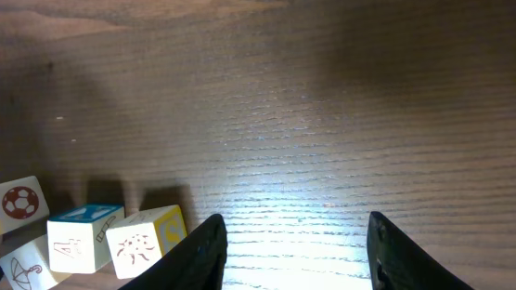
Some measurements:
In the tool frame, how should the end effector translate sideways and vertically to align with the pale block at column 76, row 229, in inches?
left 4.9 inches, then down 2.1 inches
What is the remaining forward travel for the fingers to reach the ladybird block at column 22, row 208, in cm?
8.0 centimeters
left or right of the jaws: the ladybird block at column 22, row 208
left
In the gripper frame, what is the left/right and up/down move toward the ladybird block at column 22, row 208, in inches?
left 6.8 inches, then down 2.2 inches
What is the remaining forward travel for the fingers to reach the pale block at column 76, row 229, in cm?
6.0 centimeters
